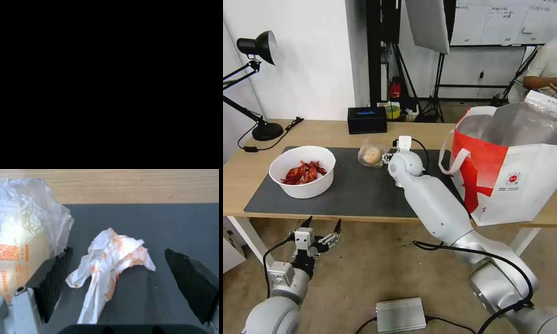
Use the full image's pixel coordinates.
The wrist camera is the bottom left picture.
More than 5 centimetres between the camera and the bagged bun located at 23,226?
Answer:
yes
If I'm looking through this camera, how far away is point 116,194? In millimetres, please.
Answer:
211 millimetres
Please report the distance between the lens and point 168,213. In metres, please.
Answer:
0.183 metres
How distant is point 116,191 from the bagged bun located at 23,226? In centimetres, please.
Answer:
16.6 centimetres
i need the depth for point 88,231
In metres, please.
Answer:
0.172 metres
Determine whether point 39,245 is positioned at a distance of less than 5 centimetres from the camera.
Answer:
no
